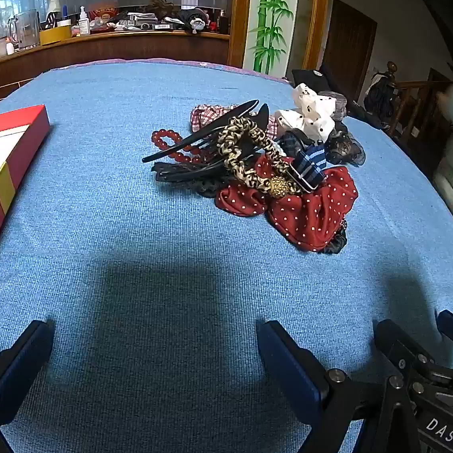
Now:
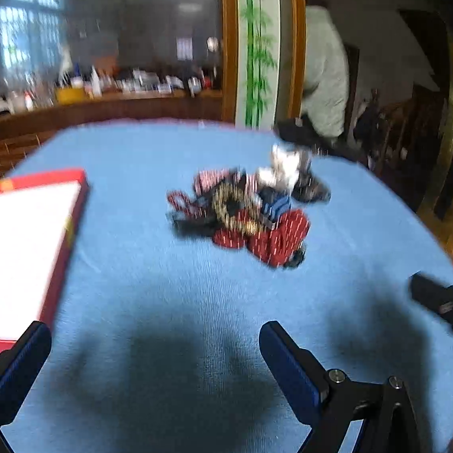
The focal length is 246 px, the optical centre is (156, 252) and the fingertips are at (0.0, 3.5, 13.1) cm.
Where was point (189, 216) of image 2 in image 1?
[181, 163]
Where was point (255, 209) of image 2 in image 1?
[281, 159]
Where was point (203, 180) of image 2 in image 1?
[203, 111]
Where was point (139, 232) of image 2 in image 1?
[106, 185]
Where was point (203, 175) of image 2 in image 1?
[203, 107]
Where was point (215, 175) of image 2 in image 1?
[221, 107]
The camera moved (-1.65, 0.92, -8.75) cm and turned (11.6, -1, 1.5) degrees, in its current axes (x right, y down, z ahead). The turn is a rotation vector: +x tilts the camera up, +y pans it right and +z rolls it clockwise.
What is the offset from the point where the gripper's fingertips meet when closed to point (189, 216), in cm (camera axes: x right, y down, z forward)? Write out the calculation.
In image 1: (181, 163)
Lens distortion: small
With the camera's turn undone = (181, 163) rotated by (-11.6, 1, -1.5) degrees = (182, 215)
Shift in x = 182 - 189 = -7 px, too small to triangulate
Depth by eye ~ 25.6 cm
Right of the camera = (x - centre x) * depth / focal length = (189 - 156) * 25.6 / 246 = 3.4 cm
Down from the camera = (y - centre y) * depth / focal length = (216 - 252) * 25.6 / 246 = -3.7 cm
From the fingertips = (right, down, depth) - fingertips = (3.4, -3.7, 25.6) - (0.0, 3.5, 13.1) = (3.4, -7.2, 12.5) cm
Between the fingers? no
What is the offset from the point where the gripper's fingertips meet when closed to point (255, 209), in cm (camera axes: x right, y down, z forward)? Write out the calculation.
In image 1: (281, 159)
Lens distortion: too large to triangulate
Depth by eye ~ 22.9 cm
Right of the camera ~ 9.9 cm
Down from the camera ~ -4.3 cm
From the fingertips = (right, down, depth) - fingertips = (9.9, -4.3, 22.9) - (0.0, 3.5, 13.1) = (9.9, -7.8, 9.8) cm
Between the fingers? no
